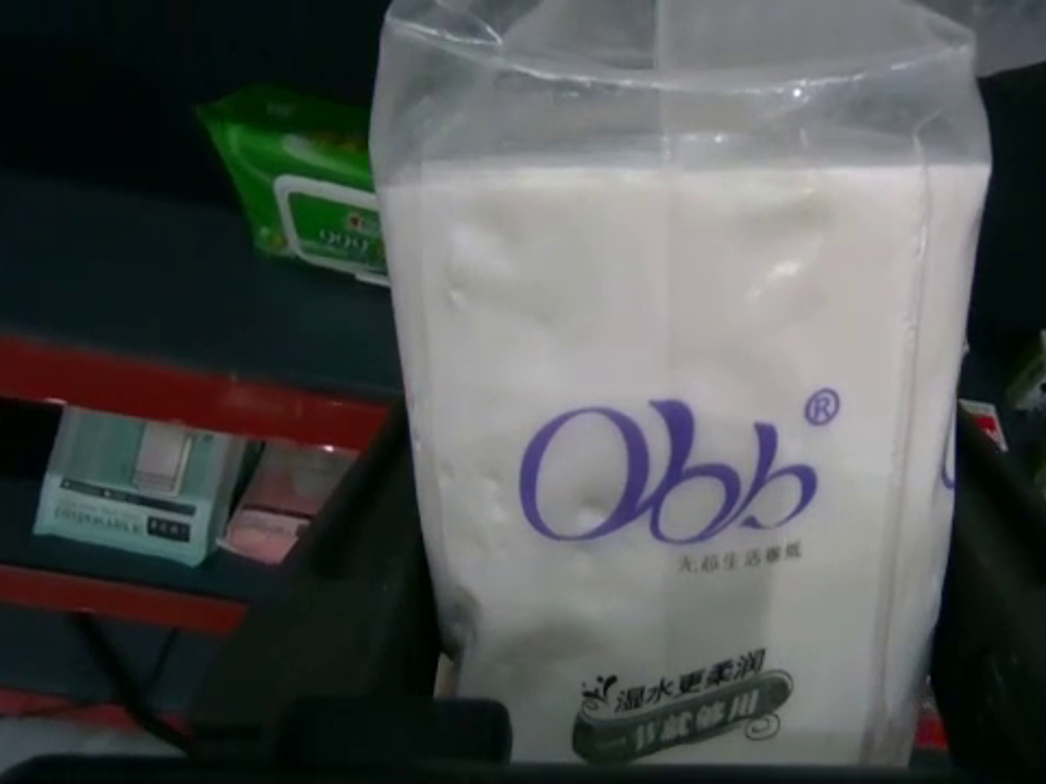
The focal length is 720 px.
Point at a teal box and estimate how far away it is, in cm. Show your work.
Location: (140, 475)
Opposite edges: (49, 467), (230, 504)
Apparent span = sqrt((230 - 49)^2 + (504 - 467)^2) = 185 px
Real span: about 18.3 cm
Depth = focal length * real span / apparent span = 720 * 18.3 / 185 = 71.2 cm
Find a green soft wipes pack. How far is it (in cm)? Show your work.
Location: (286, 133)
Opposite edges: (279, 87), (301, 260)
Apparent span = sqrt((301 - 279)^2 + (260 - 87)^2) = 174 px
Real span: about 10.7 cm
Depth = focal length * real span / apparent span = 720 * 10.7 / 174 = 44.3 cm
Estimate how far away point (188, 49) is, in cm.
43.8
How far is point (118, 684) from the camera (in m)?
1.008
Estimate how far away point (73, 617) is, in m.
1.019
